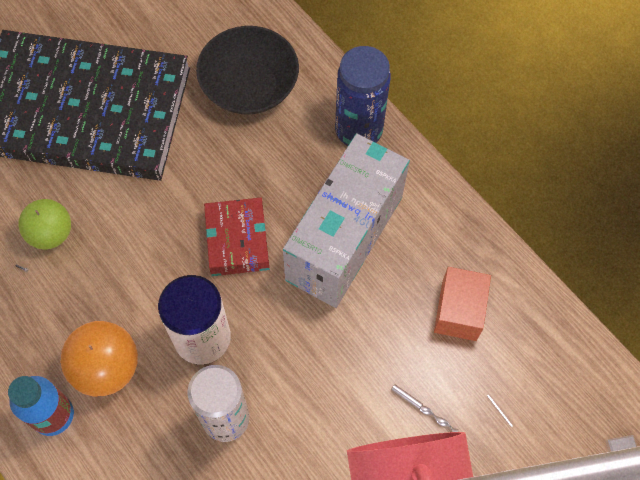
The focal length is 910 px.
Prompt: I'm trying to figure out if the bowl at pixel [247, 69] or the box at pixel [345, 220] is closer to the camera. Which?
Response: The box is the nearer one.

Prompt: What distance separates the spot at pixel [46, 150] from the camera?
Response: The depth is 111.8cm.

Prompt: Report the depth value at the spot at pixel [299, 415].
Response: Around 102.0cm.

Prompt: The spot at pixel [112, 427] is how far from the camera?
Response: 101.3cm or so.

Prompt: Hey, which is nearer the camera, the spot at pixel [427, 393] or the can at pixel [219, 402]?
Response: Should be the can at pixel [219, 402].

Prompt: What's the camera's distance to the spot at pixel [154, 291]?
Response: About 107.6cm.

